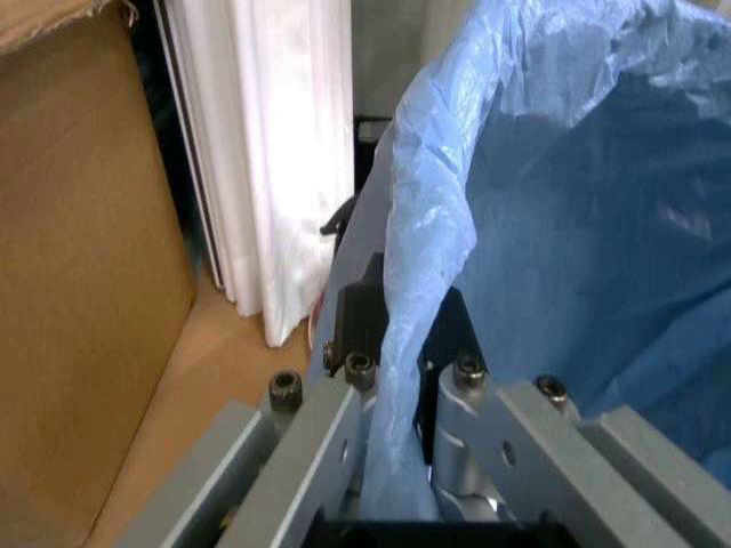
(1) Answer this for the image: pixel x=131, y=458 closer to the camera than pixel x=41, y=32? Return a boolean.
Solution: False
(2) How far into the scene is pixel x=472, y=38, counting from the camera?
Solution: ~4.4 in
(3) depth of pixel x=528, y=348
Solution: ~9.1 in
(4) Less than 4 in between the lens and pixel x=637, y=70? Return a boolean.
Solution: False
